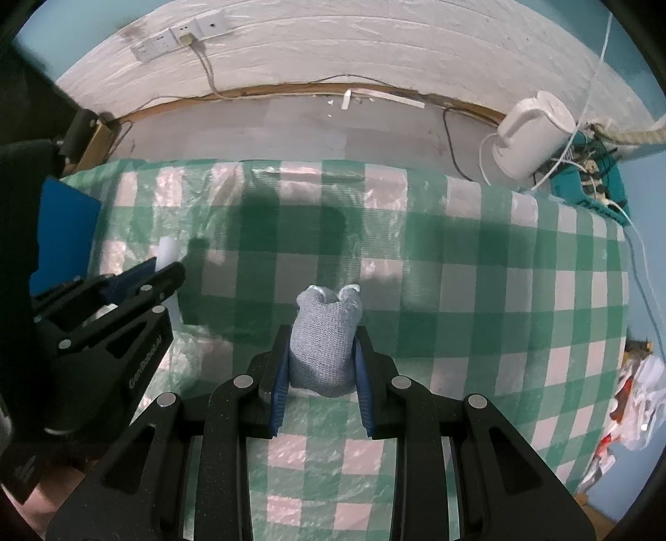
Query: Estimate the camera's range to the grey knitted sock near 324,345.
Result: about 99 mm
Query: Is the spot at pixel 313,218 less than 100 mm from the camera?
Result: no
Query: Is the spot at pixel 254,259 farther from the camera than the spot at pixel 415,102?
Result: no
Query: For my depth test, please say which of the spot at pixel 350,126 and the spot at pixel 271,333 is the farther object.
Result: the spot at pixel 350,126
